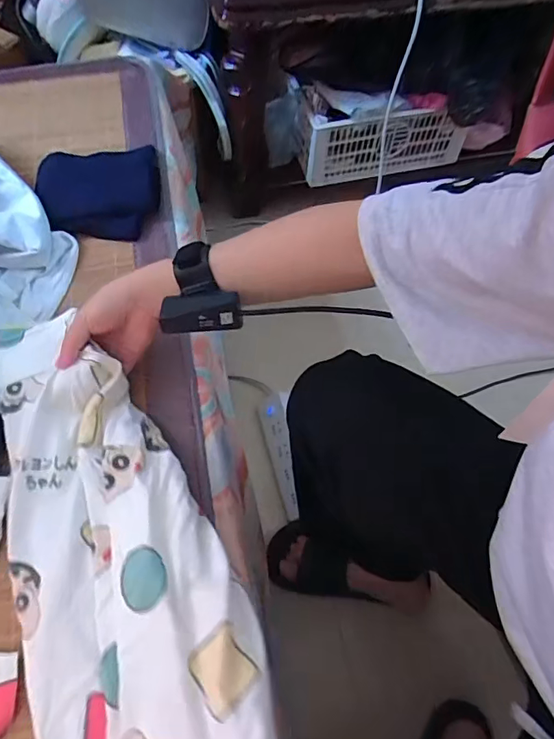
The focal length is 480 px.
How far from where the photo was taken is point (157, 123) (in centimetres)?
72.7

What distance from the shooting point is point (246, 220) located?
3.689ft

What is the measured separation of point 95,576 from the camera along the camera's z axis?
16.86 inches

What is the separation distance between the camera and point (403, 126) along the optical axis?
1053mm

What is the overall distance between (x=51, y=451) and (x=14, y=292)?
0.224 metres

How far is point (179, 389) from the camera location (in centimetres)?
53.0

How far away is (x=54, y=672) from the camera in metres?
0.396

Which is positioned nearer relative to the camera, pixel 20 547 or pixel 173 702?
pixel 173 702

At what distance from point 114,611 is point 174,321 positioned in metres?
0.255

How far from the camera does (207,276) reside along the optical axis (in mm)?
440

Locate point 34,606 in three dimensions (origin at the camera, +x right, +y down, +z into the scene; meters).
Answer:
(-0.211, 0.207, 0.420)

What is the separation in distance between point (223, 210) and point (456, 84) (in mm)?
557

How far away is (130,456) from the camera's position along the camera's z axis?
0.464 m

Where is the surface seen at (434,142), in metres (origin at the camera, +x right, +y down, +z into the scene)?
(0.364, -0.525, 1.114)

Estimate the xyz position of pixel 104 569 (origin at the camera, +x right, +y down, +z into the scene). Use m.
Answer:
(-0.155, 0.178, 0.430)

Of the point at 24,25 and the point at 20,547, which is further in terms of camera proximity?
the point at 24,25

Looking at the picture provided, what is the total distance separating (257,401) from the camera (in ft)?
3.049

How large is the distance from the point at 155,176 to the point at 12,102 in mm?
312

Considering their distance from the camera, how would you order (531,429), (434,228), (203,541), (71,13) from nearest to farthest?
(434,228) → (531,429) → (203,541) → (71,13)

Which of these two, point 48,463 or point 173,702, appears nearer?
point 173,702

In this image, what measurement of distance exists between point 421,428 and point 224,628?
259 millimetres

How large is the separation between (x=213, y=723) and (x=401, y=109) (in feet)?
3.540

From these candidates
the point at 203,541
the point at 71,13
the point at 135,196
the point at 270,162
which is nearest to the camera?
the point at 203,541
